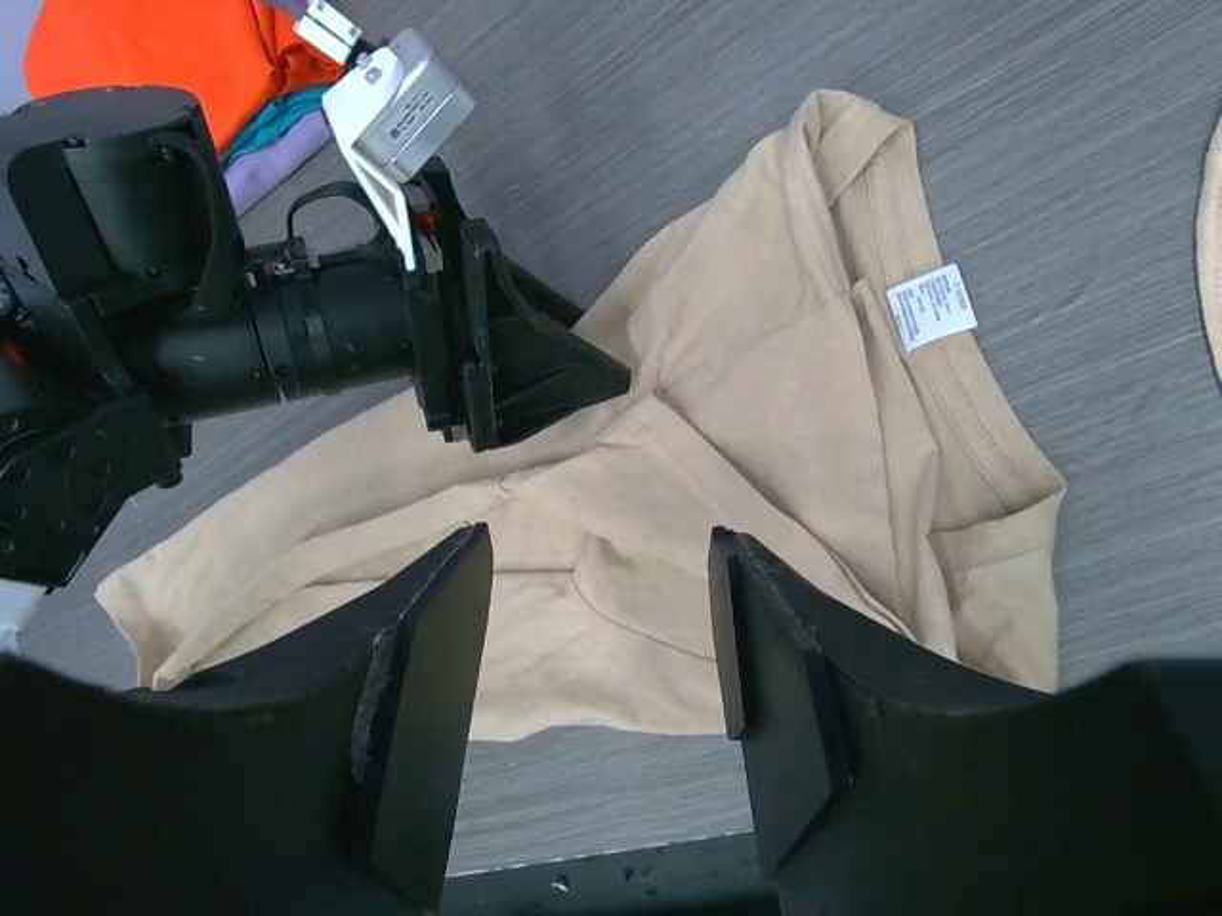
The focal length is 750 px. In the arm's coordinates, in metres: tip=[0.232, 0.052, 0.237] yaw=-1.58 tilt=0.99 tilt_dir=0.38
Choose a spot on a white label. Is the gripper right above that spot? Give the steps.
White label: at (930, 306)
Where the gripper would land: (850, 504)
Gap right in the image ~ 0.035 m
Gap up in the image ~ 0.086 m
Image right, in the arm's axes = (cos(yaw), sin(yaw)) = (cos(-1.58), sin(-1.58)) = (-0.009, -1.000)
Image up, in the arm's axes = (-sin(yaw), cos(yaw)) = (1.000, -0.009)
Move = gap right * image right + gap up * image up = 0.035 * (-0.009, -1.000) + 0.086 * (1.000, -0.009) = (0.086, -0.036) m
New position = tip + move = (0.232, 0.052) + (0.086, -0.036) = (0.318, 0.016) m
Distance to move = sqrt(0.086**2 + (-0.036)**2) = 0.093 m
Lined up (within 0.02 m)? 0.093 >= 0.02, so no
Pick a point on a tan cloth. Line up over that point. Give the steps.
Tan cloth: at (778, 418)
Where the gripper would land: (850, 504)
Gap right in the image ~ -0.031 m
Gap up in the image ~ 0.040 m
Image right, in the arm's axes = (cos(yaw), sin(yaw)) = (cos(-1.58), sin(-1.58)) = (-0.009, -1.000)
Image up, in the arm's axes = (-sin(yaw), cos(yaw)) = (1.000, -0.009)
Move = gap right * image right + gap up * image up = -0.031 * (-0.009, -1.000) + 0.040 * (1.000, -0.009) = (0.040, 0.031) m
New position = tip + move = (0.232, 0.052) + (0.040, 0.031) = (0.272, 0.083) m
Distance to move = sqrt(0.040**2 + 0.031**2) = 0.051 m
Already lined up (within 0.02 m)? 0.051 >= 0.02, so no
